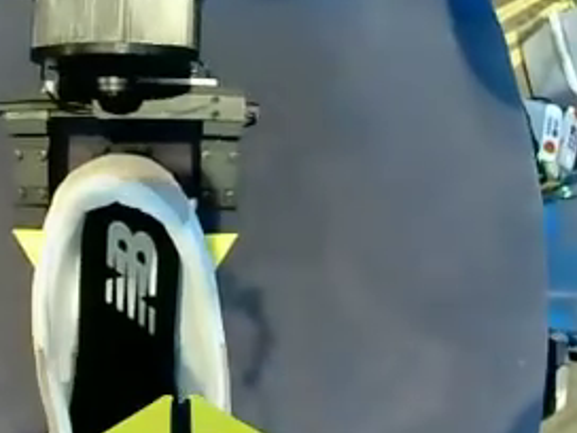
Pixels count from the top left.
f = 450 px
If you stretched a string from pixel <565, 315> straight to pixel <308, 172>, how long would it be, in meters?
0.619

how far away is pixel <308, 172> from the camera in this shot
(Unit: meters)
0.307

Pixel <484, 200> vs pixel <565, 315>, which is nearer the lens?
pixel <484, 200>

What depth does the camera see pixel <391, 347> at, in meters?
0.313

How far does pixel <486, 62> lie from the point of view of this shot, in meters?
0.376

